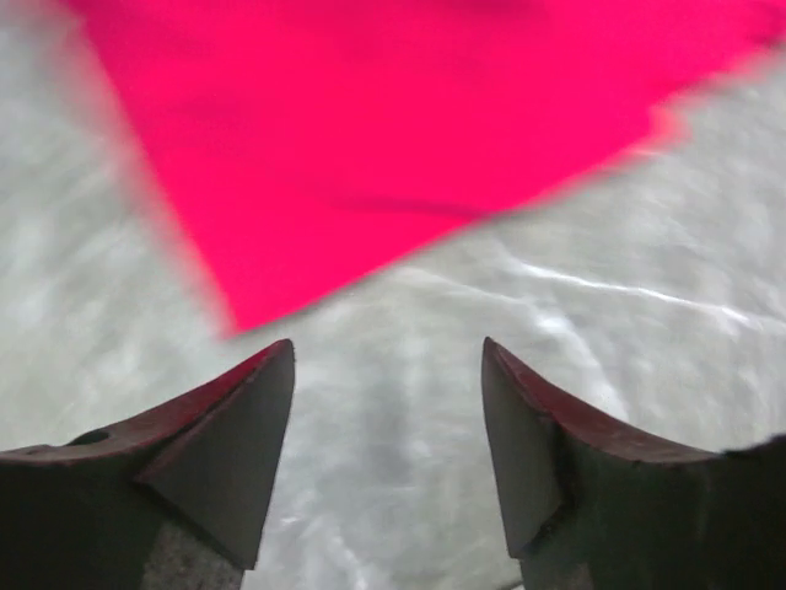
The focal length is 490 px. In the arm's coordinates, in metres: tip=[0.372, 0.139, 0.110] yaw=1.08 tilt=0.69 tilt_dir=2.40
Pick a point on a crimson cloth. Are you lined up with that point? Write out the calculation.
Crimson cloth: at (321, 135)
Spot straight below the gripper: (355, 287)
Offset right in the picture ≈ -0.014 m
Offset up in the picture ≈ 0.073 m
Picture right, in the arm's axes = (cos(yaw), sin(yaw)) = (cos(1.08), sin(1.08)) = (0.471, 0.882)
Picture up, in the arm's axes = (-sin(yaw), cos(yaw)) = (-0.882, 0.471)
Move = offset right · picture right + offset up · picture up = -0.014 · (0.471, 0.882) + 0.073 · (-0.882, 0.471) = (-0.071, 0.022) m
New position = tip + move = (0.372, 0.139) + (-0.071, 0.022) = (0.301, 0.161) m
Distance to move = √((-0.071)² + 0.022²) = 0.074 m
Lined up (within 0.02 m)? 0.074 ≥ 0.02, so no
